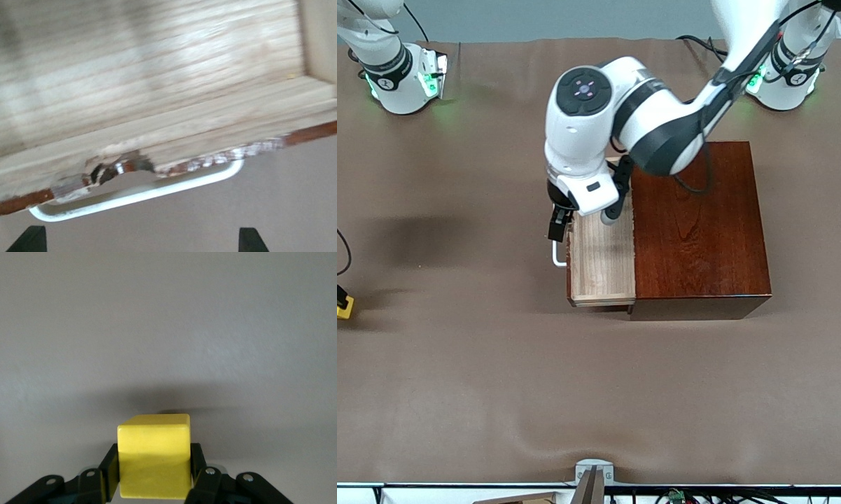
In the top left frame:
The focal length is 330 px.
Operator: What's the distance between the gripper's fingertips and the white handle near 143,191?
A) 8.4 cm
B) 20.8 cm
C) 13.2 cm
Robot: A)
